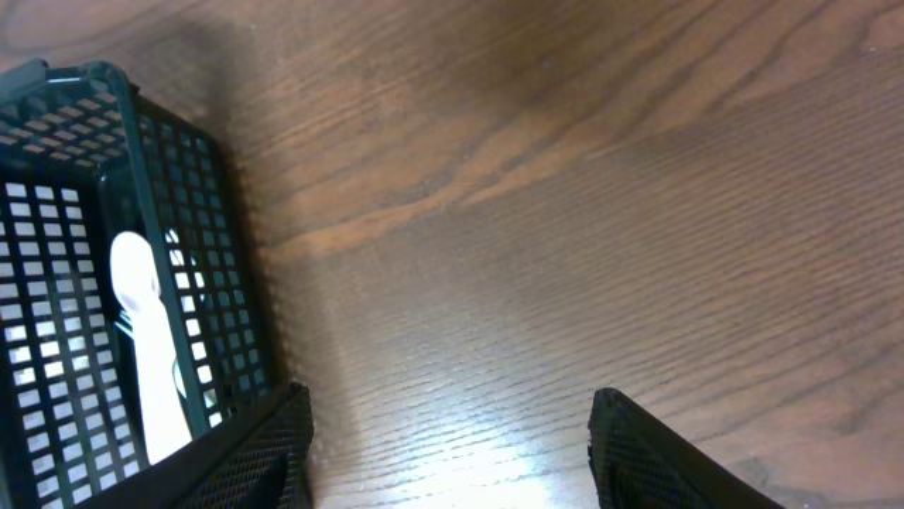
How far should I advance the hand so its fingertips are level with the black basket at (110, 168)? 9.2 inches
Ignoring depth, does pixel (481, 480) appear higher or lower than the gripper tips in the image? Lower
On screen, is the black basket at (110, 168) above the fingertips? Yes
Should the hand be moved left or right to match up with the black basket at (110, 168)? Left
